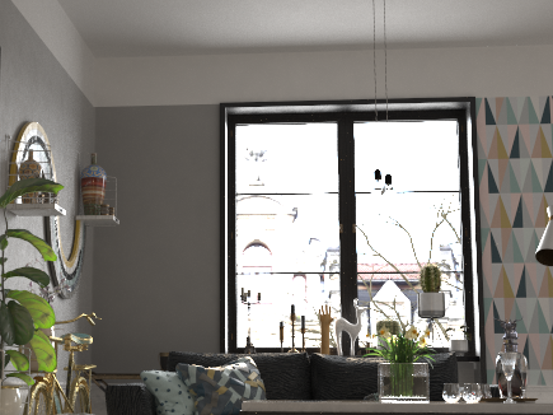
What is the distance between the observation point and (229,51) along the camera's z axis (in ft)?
27.0

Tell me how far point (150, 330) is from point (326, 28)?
8.05 feet

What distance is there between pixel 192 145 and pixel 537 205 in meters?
2.48

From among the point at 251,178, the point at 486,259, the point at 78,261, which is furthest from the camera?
the point at 251,178

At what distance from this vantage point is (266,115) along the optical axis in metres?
8.44

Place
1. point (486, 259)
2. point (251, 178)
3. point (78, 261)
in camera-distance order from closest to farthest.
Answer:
point (78, 261) < point (486, 259) < point (251, 178)

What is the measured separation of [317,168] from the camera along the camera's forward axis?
39.6 m

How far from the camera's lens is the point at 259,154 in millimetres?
39764

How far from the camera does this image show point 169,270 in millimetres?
8076

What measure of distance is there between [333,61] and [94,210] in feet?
6.86

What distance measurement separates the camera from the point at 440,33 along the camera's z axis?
312 inches

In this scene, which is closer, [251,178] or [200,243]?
[200,243]

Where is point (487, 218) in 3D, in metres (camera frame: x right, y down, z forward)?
(1.47, 0.07, 8.07)

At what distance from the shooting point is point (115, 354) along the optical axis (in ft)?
26.2

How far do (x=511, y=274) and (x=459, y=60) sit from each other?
158cm

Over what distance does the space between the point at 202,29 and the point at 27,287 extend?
8.80 ft

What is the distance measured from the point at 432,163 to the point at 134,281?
106ft

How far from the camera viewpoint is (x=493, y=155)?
8.14 metres

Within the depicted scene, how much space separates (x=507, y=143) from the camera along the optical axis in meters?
8.15

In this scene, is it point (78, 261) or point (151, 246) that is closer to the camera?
point (78, 261)

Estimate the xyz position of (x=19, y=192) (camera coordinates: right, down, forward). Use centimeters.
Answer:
(-118, -7, 509)

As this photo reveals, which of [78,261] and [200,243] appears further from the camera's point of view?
[200,243]

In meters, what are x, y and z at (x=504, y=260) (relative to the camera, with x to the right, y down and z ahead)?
(1.58, 0.37, 8.02)
